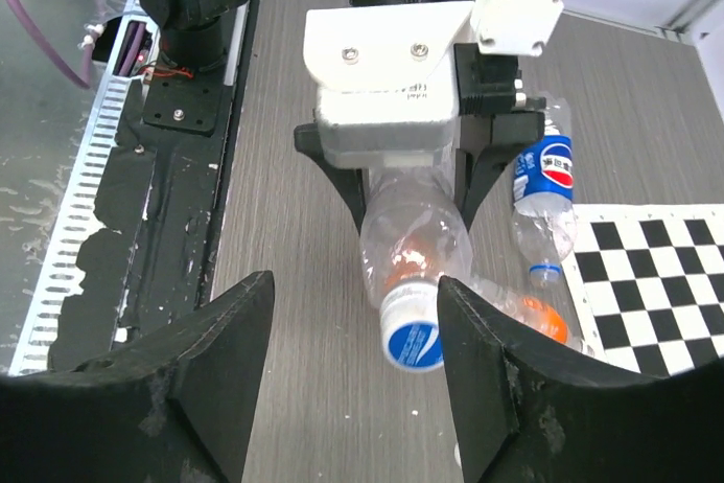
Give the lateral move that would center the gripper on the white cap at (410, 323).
right: 2.2 cm
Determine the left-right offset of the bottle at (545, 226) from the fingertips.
right: 19.4 cm
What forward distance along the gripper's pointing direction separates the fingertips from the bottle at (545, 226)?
about 22.2 cm
